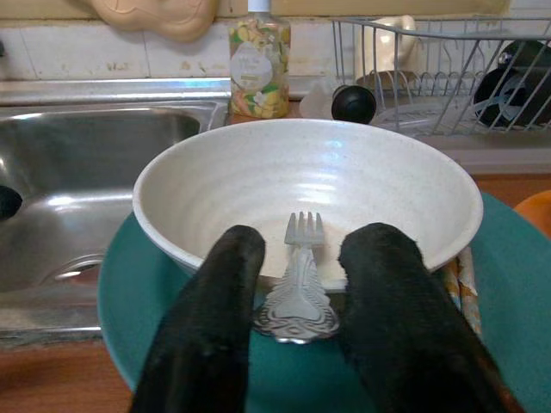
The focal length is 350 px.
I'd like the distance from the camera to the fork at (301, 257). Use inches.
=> 5.1
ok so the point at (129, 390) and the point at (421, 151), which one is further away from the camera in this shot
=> point at (421, 151)
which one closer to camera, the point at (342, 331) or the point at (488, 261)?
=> point at (342, 331)
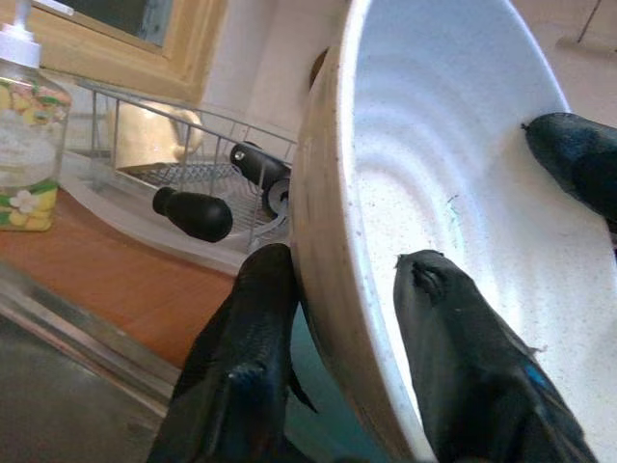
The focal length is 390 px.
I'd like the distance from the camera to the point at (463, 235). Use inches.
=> 6.8
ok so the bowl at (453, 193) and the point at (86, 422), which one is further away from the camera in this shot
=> point at (86, 422)
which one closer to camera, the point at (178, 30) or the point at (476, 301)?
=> point at (476, 301)
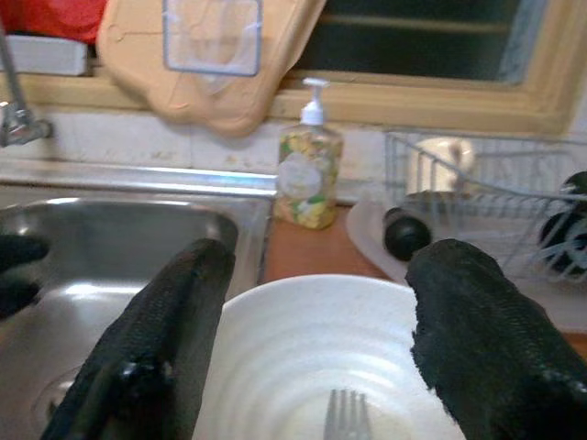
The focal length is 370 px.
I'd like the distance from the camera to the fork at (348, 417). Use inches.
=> 8.0
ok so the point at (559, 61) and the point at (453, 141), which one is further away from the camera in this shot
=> point at (559, 61)
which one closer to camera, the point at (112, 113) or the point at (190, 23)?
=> point at (190, 23)
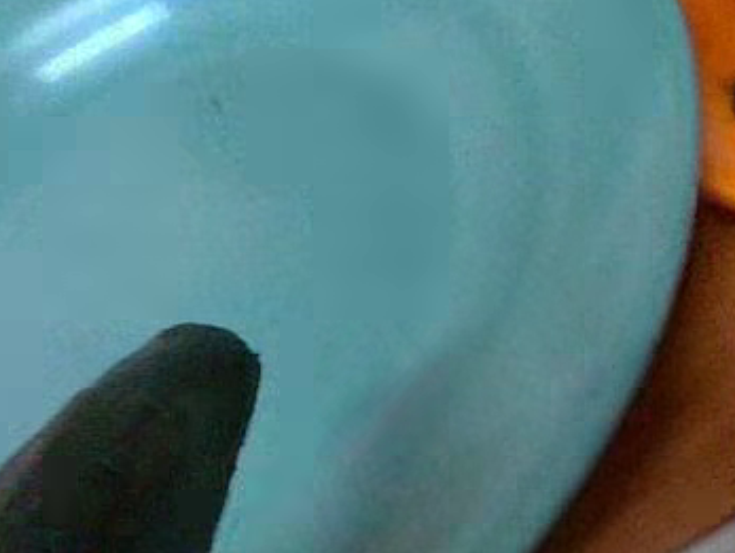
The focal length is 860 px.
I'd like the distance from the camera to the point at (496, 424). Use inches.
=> 4.5
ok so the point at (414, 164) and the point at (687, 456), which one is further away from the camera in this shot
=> point at (414, 164)
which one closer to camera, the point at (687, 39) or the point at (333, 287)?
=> point at (687, 39)
